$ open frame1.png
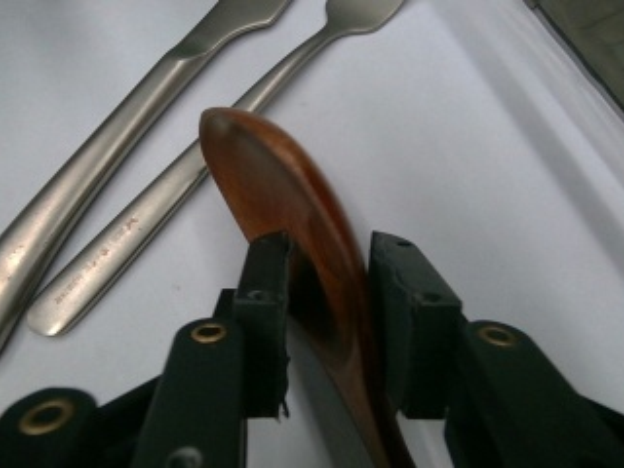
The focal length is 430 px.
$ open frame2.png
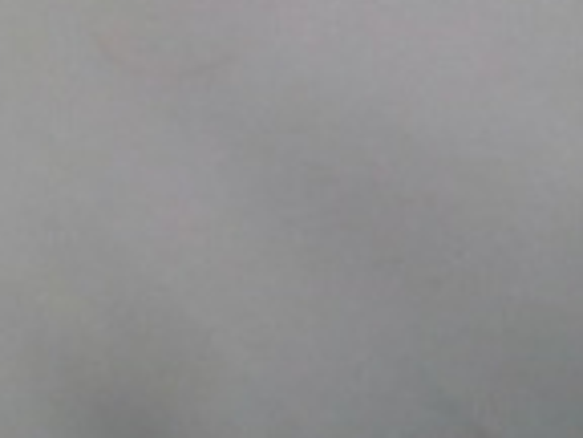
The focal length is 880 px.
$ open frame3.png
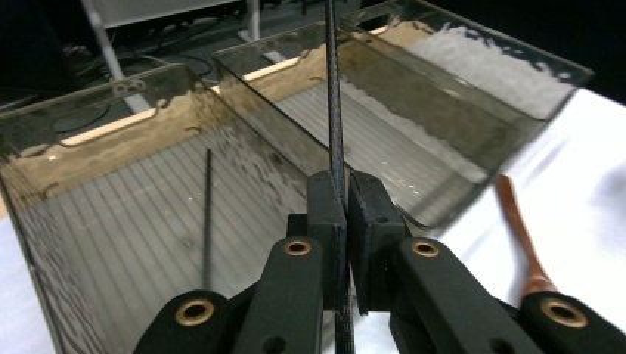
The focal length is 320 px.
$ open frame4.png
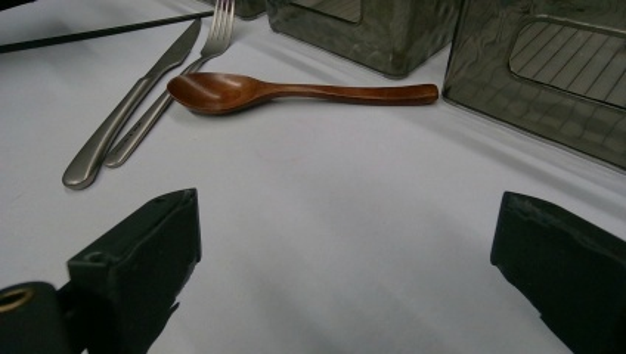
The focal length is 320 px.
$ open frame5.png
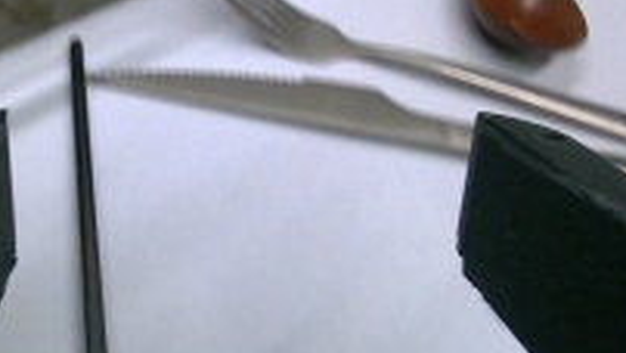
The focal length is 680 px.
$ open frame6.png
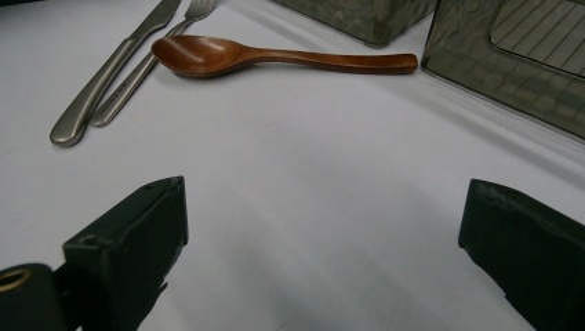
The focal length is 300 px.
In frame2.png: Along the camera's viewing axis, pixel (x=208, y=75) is 7.0 in out.
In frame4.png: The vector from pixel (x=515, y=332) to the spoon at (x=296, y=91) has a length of 6.9 in.
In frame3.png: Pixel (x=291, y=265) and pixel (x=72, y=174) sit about 12.1 in from each other.
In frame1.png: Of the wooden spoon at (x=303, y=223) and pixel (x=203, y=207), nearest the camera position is the wooden spoon at (x=303, y=223).
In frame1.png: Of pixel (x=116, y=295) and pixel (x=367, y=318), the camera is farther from pixel (x=116, y=295).
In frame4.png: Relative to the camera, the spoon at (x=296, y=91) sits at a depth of 8.5 in.
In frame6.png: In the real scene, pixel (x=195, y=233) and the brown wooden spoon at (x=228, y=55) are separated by 4.9 in, point to point.
